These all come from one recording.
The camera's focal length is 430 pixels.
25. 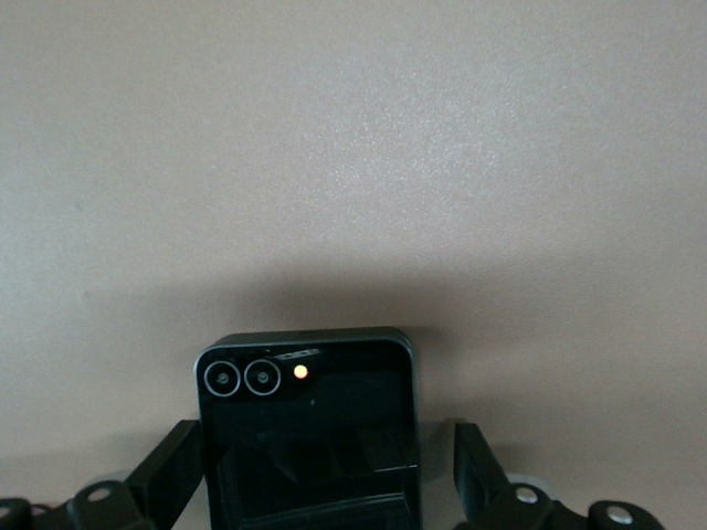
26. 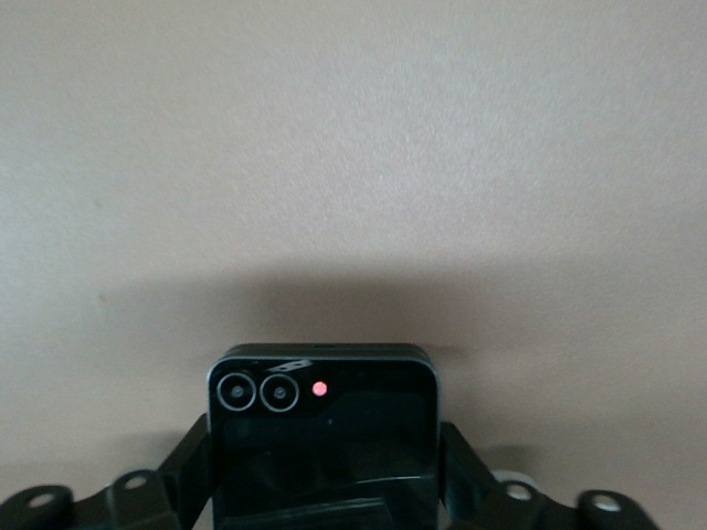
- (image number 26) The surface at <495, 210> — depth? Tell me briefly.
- It's about 13.6 centimetres away.
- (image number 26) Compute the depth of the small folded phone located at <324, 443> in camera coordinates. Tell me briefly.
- The depth is 13.0 centimetres.
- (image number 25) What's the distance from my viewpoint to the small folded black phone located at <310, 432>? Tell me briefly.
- Roughly 13.8 centimetres.
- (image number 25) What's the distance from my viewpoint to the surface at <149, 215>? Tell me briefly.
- 14.9 centimetres from the camera.
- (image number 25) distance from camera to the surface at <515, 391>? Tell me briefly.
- The depth is 14.8 centimetres.
